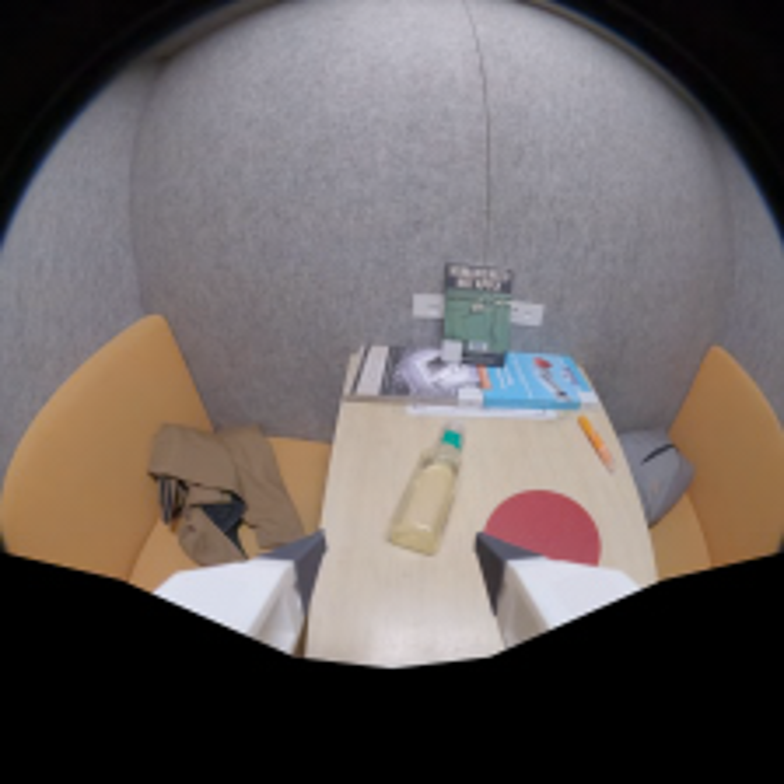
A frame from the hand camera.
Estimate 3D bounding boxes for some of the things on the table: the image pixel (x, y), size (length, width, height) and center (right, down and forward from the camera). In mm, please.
- bottle with green cap: [421, 512], [181, 62, 51], [55, 128, 391] mm

